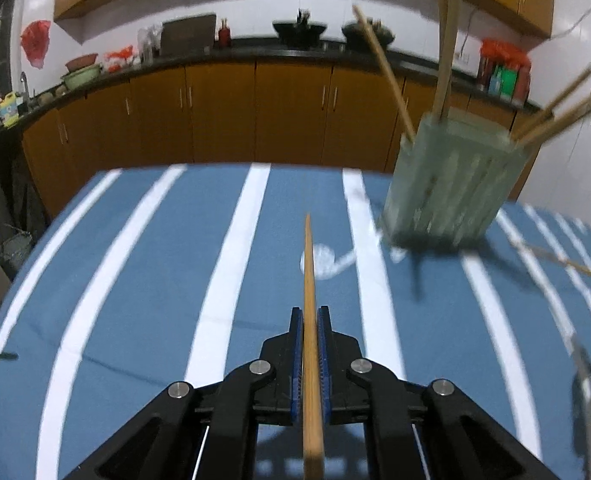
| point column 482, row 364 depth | 16.9 cm |
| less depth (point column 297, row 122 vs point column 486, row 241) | point column 486, row 241 |
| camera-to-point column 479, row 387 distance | 15.3 cm |
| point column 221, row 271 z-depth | 23.7 cm |
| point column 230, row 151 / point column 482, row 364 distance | 151.4 cm |
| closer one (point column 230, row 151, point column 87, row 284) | point column 87, row 284 |
